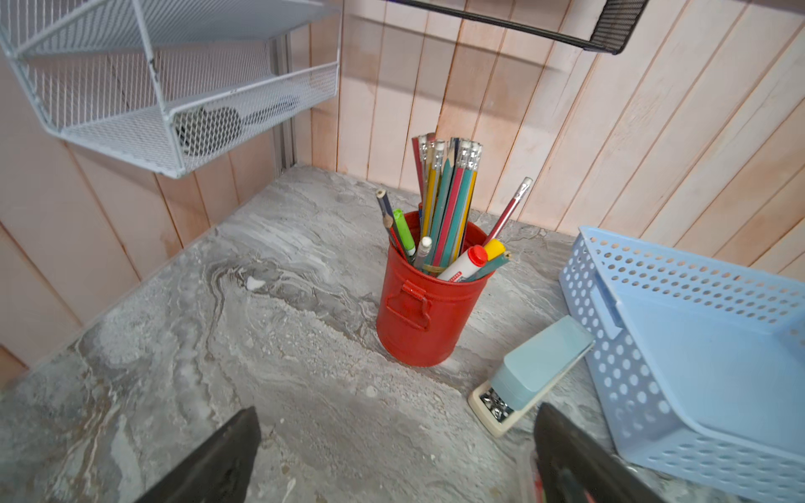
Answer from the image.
How far from the tips of my gripper is the red pencil cup (inches)? Number only.
=> 5.8
In this picture, the pale stapler is left of the gripper or right?
=> right
how far forward must the claw go to be level with the pale stapler
I need it in inches. Number only.
=> 4.0
